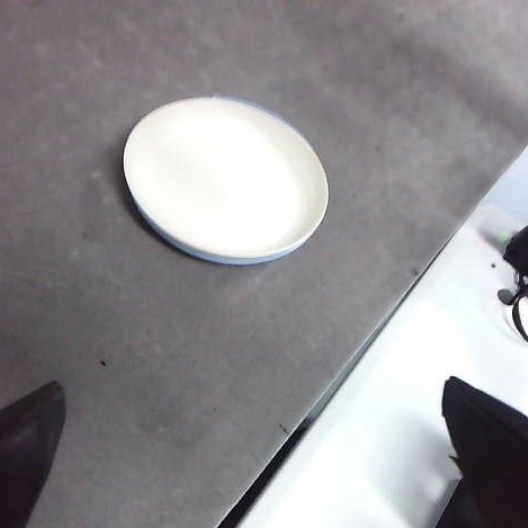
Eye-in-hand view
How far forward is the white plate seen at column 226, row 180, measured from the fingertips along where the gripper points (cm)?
roughly 41.7 cm
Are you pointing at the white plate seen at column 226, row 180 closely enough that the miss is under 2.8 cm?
no
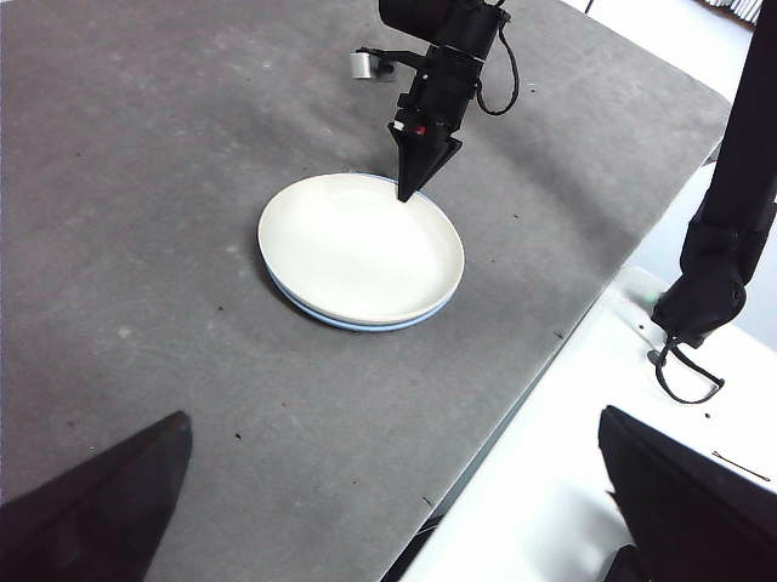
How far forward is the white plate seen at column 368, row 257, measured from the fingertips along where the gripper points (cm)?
roughly 42.8 cm
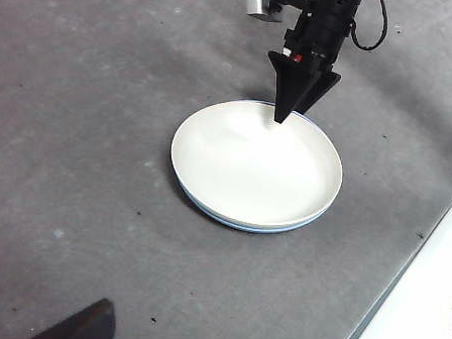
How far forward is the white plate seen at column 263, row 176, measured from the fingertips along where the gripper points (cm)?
roughly 42.2 cm
